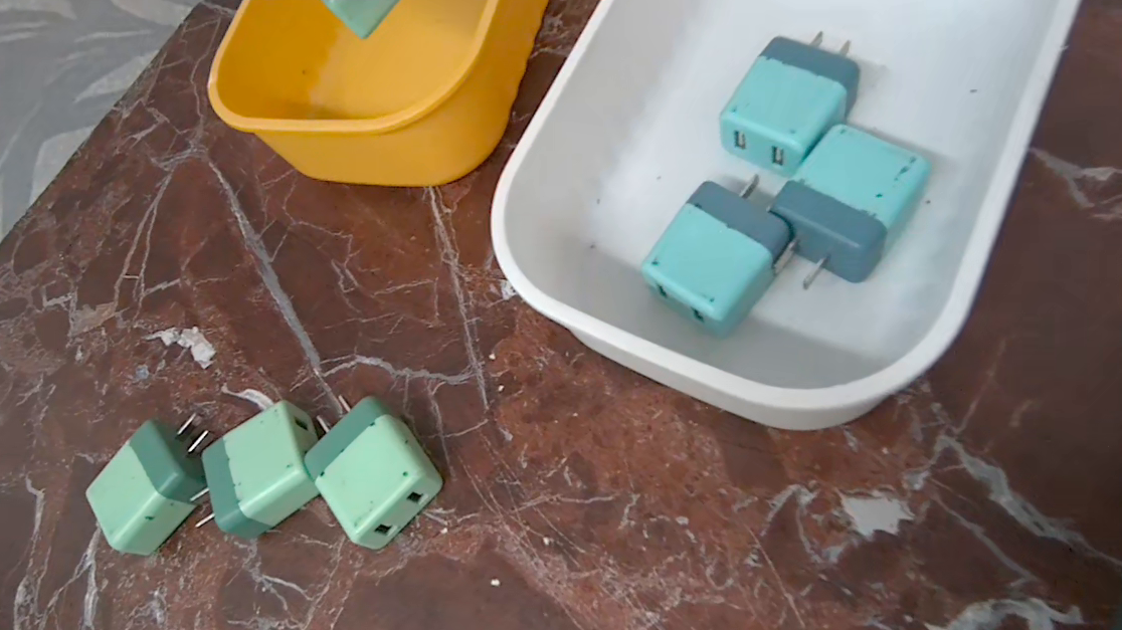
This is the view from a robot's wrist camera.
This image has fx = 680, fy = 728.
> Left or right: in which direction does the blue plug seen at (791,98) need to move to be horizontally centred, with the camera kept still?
Left
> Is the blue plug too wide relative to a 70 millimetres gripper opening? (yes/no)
No
